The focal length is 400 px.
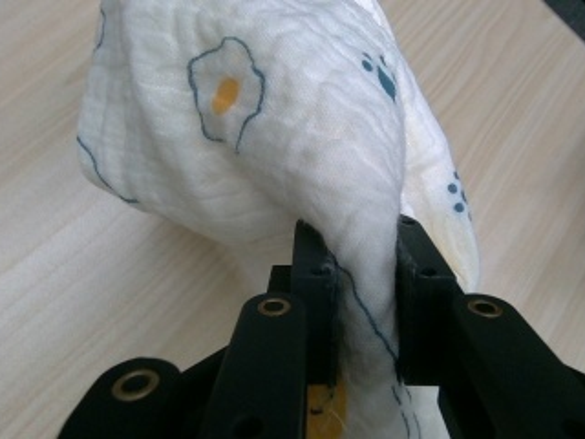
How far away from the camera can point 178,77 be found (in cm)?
8.9

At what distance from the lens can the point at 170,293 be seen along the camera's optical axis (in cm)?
20.7

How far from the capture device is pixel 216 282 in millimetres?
213

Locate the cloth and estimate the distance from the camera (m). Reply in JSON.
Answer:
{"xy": [298, 138], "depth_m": 0.079}

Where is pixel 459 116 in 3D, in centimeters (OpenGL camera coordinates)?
(11.7, 7.2, -27.0)

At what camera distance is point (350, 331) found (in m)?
0.084

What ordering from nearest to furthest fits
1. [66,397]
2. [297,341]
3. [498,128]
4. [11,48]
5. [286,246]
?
[297,341] → [286,246] → [66,397] → [11,48] → [498,128]

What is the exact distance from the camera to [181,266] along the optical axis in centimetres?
21.1

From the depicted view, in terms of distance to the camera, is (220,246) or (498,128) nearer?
(220,246)

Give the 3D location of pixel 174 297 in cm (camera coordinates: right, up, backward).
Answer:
(-6.0, -4.0, -20.7)

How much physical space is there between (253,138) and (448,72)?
0.800 feet

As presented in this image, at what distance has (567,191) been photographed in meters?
0.275

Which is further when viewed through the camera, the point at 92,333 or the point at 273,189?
the point at 92,333

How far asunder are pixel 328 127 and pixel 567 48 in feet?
1.098

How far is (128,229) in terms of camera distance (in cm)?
20.9

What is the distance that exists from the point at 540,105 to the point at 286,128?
28.8cm

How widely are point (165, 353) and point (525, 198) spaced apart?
0.249 metres

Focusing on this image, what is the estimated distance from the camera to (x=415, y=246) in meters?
0.085
